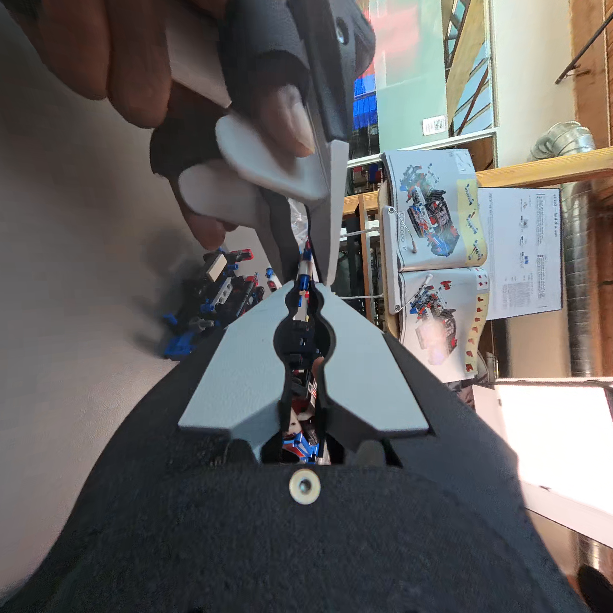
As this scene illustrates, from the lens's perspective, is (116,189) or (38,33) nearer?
(38,33)

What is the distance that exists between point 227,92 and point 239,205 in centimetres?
4.8

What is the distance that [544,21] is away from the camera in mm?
3125

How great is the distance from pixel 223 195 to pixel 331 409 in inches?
4.58

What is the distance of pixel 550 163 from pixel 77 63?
3.140m

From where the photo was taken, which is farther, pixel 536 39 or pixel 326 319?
pixel 536 39

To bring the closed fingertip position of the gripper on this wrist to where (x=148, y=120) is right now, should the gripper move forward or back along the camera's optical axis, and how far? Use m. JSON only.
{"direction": "back", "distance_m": 0.046}

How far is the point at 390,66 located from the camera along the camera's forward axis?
3811 mm

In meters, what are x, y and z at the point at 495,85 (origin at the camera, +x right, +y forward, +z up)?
(2.432, 3.300, 2.837)

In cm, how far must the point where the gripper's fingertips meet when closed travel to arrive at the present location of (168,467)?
11.3

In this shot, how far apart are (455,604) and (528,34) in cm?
537.5

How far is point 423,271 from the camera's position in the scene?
0.515m

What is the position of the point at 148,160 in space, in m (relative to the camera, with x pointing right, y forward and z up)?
(-0.102, 0.167, 0.094)

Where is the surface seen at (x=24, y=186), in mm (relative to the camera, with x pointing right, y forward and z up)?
(-117, 107, 50)

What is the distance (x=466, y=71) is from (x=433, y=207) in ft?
17.553

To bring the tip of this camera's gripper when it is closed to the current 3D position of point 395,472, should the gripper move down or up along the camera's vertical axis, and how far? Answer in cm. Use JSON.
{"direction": "down", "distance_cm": 4.8}

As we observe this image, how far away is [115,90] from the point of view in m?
0.098

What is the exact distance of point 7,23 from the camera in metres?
0.105

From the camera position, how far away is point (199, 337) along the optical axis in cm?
17.8

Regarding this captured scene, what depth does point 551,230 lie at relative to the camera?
1.965 ft

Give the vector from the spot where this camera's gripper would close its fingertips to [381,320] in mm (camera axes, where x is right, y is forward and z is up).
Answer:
(581, 1852, -125)

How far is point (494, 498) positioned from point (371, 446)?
0.081 feet

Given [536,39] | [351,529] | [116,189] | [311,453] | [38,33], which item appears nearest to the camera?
[351,529]

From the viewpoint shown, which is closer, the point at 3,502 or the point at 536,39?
the point at 3,502

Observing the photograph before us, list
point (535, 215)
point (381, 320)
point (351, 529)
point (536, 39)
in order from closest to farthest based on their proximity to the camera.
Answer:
1. point (351, 529)
2. point (535, 215)
3. point (381, 320)
4. point (536, 39)

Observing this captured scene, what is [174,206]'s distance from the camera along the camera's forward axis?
0.608ft

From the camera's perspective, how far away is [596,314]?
2.461 meters
